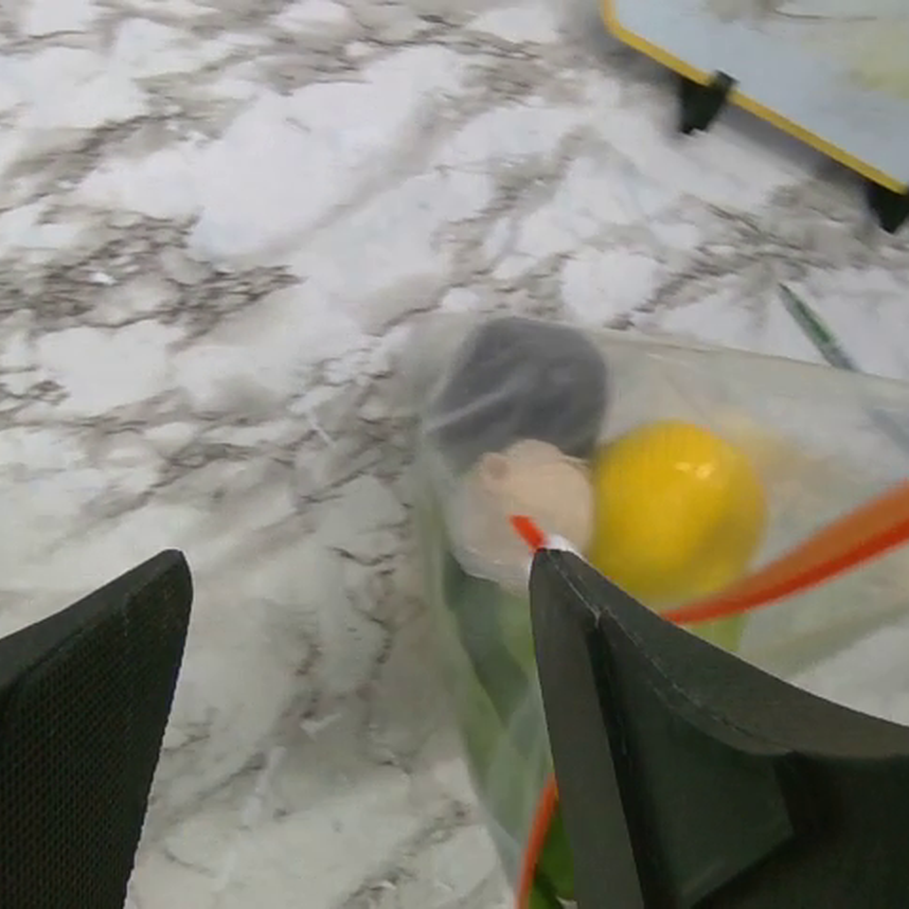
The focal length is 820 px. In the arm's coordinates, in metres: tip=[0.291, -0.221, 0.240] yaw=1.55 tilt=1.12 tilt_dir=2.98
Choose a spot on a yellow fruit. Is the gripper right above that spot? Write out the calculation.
Yellow fruit: at (678, 497)
Going straight down, the gripper lands at: (226, 618)
Error right in the image ≈ 0.134 m
Error up in the image ≈ 0.036 m
Image right, in the arm's axes = (cos(yaw), sin(yaw)) = (cos(1.55), sin(1.55)) = (0.021, 1.000)
Image up, in the arm's axes = (-sin(yaw), cos(yaw)) = (-1.000, 0.021)
Move = error right × image right + error up × image up = 0.134 × (0.021, 1.000) + 0.036 × (-1.000, 0.021) = (-0.033, 0.135) m
Target = tip + move = (0.291, -0.221) + (-0.033, 0.135) = (0.258, -0.086) m
Distance to move = √((-0.033)² + 0.135²) = 0.139 m
Lined up (within 0.02 m)? 0.139 ≥ 0.02, so no
